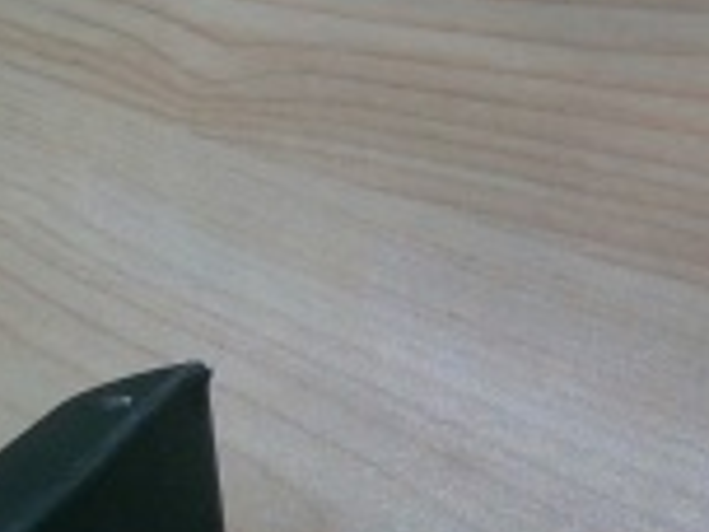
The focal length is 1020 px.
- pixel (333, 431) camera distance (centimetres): 13.0
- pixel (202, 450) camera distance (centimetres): 9.0
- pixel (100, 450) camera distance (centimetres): 7.7
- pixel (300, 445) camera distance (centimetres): 13.0
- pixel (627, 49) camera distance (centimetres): 15.4
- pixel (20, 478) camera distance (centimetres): 7.4
